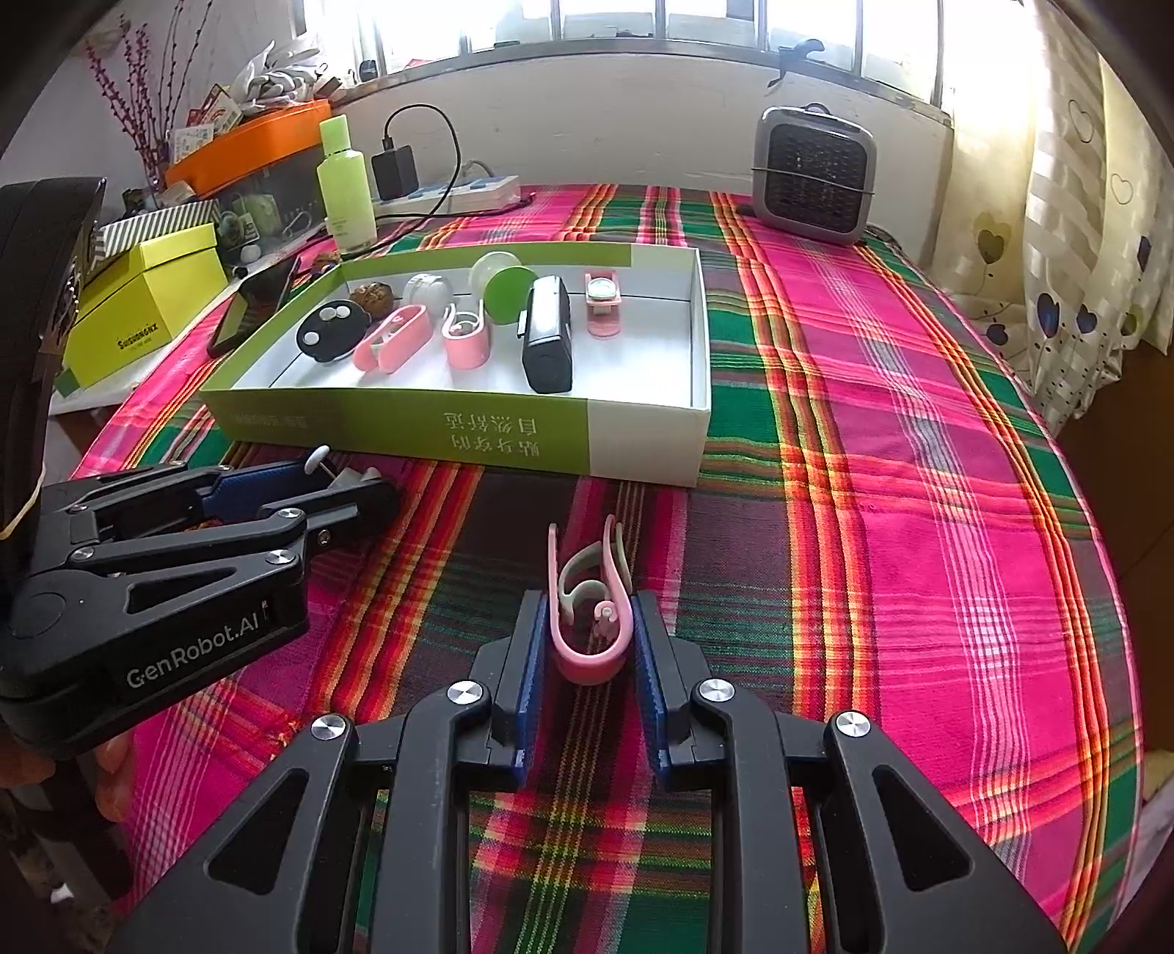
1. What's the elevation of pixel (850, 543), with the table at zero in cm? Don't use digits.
zero centimetres
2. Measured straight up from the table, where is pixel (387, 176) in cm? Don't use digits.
six centimetres
